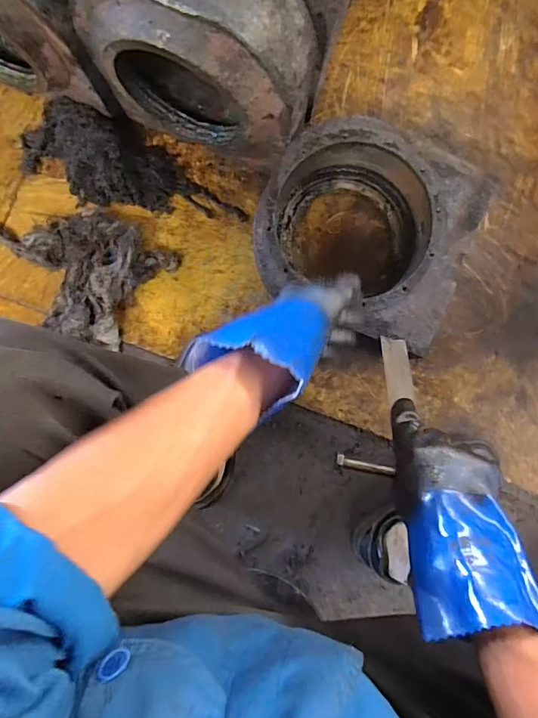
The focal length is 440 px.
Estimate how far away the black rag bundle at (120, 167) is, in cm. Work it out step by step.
Edge pixels: (26, 132), (248, 219)
Real span: about 38.8 cm
Span in the image = sqrt((248 - 26)^2 + (219 - 132)^2) = 238 px
Distance = focal length * real span / span in the image = 440 * 38.8 / 238 = 71.7 cm
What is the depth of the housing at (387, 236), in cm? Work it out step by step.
Edge pixels: (259, 201), (454, 288)
Real span: about 33.0 cm
Span in the image = sqrt((454 - 259)^2 + (288 - 201)^2) = 214 px
Distance = focal length * real span / span in the image = 440 * 33.0 / 214 = 67.9 cm
